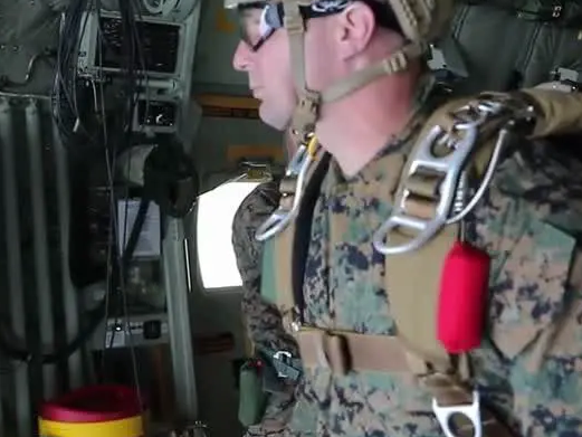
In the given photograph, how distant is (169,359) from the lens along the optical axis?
448cm

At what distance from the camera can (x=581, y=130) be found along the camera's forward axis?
61.7 inches

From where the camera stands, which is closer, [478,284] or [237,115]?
[478,284]

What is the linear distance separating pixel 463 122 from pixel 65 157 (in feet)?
9.90

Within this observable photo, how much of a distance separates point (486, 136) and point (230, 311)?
3490 mm

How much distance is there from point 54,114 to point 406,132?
2.74 m

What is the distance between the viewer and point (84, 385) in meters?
4.20

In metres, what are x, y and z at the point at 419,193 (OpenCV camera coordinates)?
(0.19, -0.04, 1.45)

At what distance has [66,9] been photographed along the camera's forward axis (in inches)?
162

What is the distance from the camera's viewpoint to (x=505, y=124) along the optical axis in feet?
4.84

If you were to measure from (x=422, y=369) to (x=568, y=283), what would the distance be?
0.84 ft

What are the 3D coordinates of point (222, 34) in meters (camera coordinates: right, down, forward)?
(-0.34, -0.91, 4.60)

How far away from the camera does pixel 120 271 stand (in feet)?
13.9

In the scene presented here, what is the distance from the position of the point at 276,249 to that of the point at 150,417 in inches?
103

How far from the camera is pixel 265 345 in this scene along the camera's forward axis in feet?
12.9

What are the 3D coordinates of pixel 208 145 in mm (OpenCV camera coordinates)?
(-416, -364, 4719)

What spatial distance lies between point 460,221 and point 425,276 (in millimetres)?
97

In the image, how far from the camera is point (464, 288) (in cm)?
136

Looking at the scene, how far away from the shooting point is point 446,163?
1.43 meters

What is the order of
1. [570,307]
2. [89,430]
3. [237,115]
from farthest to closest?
[237,115]
[89,430]
[570,307]

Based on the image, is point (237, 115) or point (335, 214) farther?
point (237, 115)

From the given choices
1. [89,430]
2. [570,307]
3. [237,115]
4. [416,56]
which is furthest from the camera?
[237,115]
